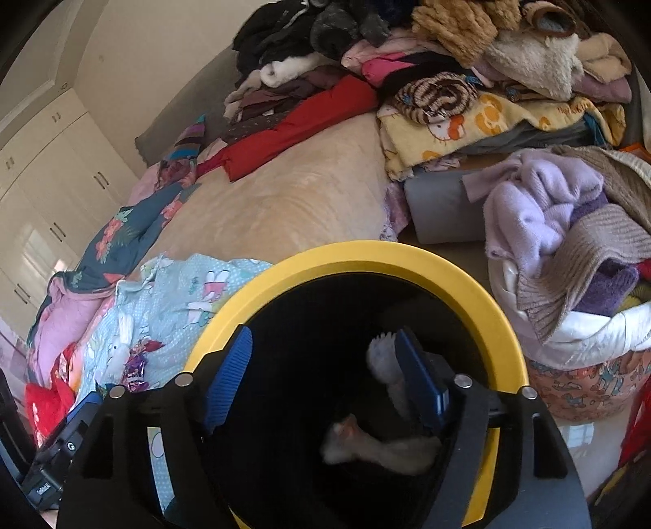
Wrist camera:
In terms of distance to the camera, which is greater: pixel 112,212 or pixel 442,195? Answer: Pixel 112,212.
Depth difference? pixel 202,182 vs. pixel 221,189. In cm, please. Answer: 33.4 centimetres.
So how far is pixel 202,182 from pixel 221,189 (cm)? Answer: 45.4 centimetres.
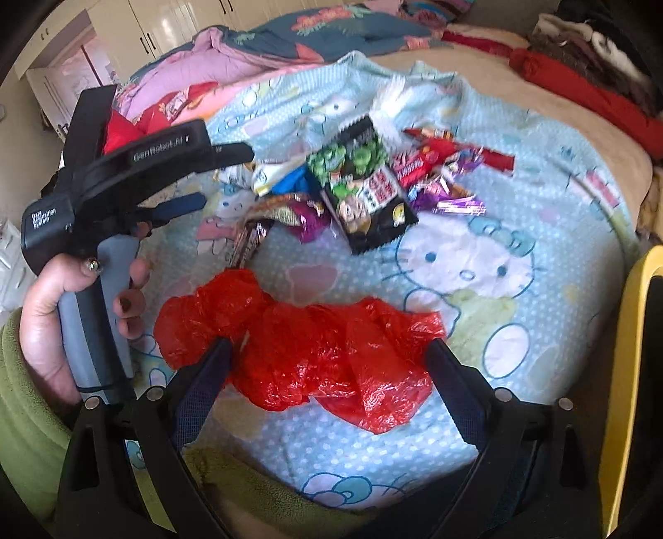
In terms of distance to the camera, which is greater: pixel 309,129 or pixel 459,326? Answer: Pixel 309,129.
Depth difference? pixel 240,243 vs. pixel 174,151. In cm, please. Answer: 7.1 centimetres.
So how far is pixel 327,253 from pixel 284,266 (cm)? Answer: 2.9 centimetres.
